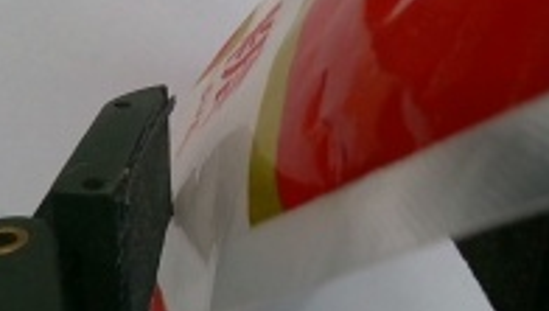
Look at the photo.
Along the camera's viewing axis, point column 180, row 7 is 24.2cm out.
Along the camera's viewing axis, point column 32, row 65 is 21.4cm out.
Along the camera's viewing axis, point column 43, row 74 is 21.4cm out.
Along the camera's viewing axis, point column 105, row 245 is 7.7cm out.
Along the camera's viewing axis, point column 99, row 278 is 7.9cm out.
